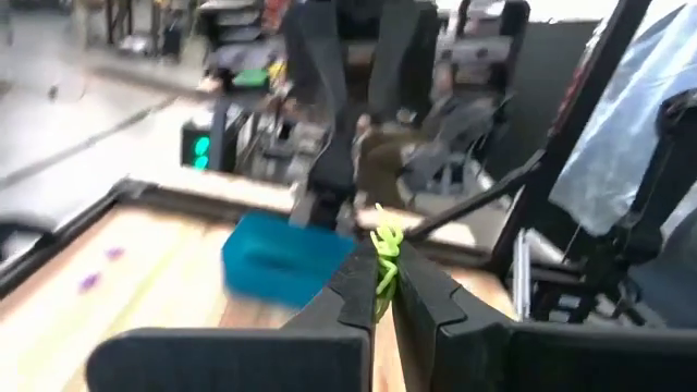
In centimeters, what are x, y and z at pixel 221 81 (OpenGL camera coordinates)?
(-8.4, 7.7, -22.9)

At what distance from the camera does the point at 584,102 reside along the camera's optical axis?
556mm

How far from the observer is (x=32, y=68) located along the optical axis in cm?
372.8

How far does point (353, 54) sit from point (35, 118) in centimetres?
363.3

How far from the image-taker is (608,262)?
70.9 centimetres

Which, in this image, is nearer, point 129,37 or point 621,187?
point 621,187

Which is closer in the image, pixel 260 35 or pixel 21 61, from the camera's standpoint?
pixel 260 35

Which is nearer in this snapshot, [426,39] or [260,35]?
[426,39]

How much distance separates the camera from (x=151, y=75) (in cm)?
455.3

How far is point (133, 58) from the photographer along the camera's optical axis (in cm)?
503.1

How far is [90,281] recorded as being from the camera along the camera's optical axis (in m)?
0.459

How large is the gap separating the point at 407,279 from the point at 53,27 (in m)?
7.119

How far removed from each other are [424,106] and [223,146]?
181.8cm

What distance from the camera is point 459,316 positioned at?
63 millimetres

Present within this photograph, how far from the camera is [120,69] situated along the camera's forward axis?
4476mm

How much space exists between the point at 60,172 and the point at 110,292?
236.2 cm

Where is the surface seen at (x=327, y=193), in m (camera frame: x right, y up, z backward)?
(-0.042, 0.010, -0.639)

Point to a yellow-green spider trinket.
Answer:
[386, 253]
